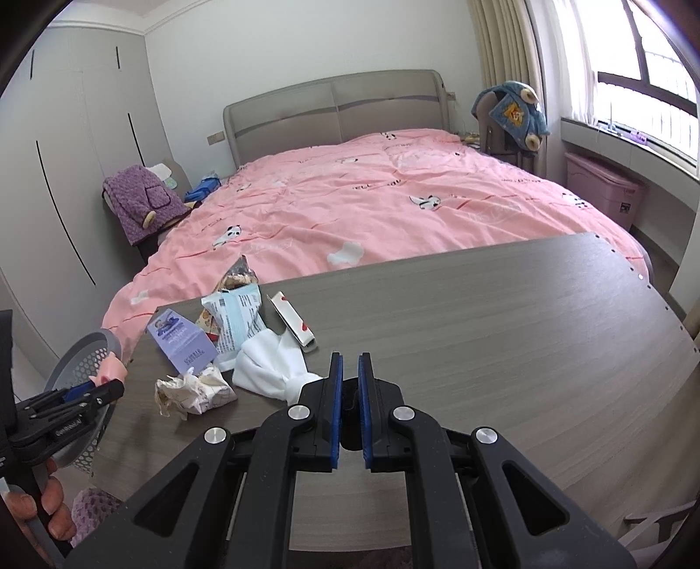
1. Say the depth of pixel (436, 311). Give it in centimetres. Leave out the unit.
26.6
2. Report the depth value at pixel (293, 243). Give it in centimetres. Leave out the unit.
59.3
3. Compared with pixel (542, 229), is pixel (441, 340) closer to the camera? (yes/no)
Yes.
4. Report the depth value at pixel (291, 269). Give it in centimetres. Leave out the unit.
51.5
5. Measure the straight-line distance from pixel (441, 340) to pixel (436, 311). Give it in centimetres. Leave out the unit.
3.8
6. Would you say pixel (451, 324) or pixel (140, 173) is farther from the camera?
pixel (140, 173)
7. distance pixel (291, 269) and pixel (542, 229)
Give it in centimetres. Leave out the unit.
53.8
